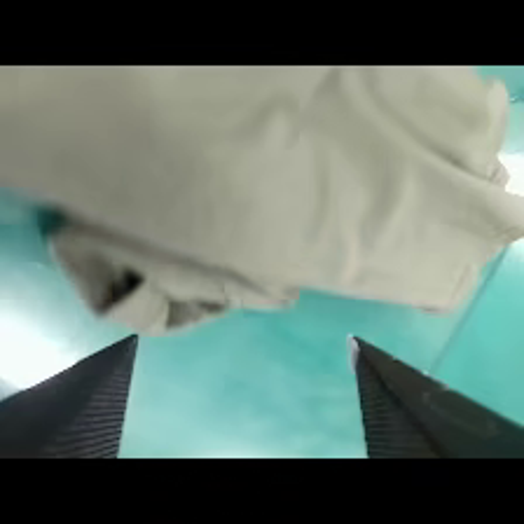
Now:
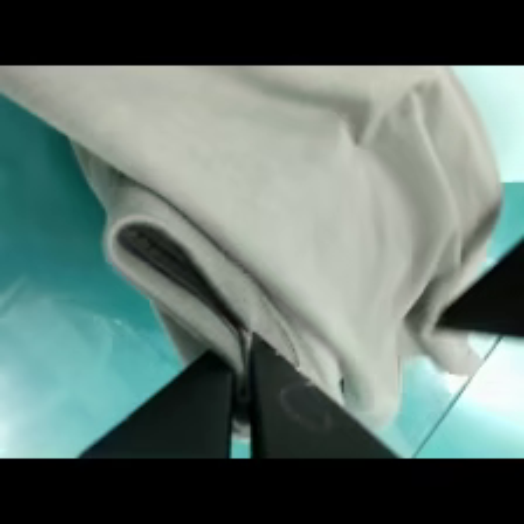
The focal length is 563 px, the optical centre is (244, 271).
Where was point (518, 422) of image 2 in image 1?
out of view
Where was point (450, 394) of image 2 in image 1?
[457, 303]
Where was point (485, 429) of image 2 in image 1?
[500, 325]
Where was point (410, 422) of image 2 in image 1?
[419, 338]
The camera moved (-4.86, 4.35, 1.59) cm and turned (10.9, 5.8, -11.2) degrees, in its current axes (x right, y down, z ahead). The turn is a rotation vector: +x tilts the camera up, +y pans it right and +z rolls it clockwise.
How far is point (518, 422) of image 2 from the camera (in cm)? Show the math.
Match in image 1: out of view, so can't triangulate
Depth by eye: about 47.3 cm
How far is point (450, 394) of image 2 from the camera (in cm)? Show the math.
Match in image 1: (457, 303)
Lens distortion: small
Without the rotation = (457, 303) rotated by (-10.9, -5.8, 11.2) degrees = (380, 446)
Shift in x = 380 - 450 = -70 px
Pixels from centre = 380 - 244 = 136 px
Depth = (focal length * move right - pixels from centre * move ahead) / shift = (563 * (-4.86) - 136 * 1.59) / (-70) = (-2736.18 - 216.24) / (-70) = -2952.42 / (-70) = 42.2 cm
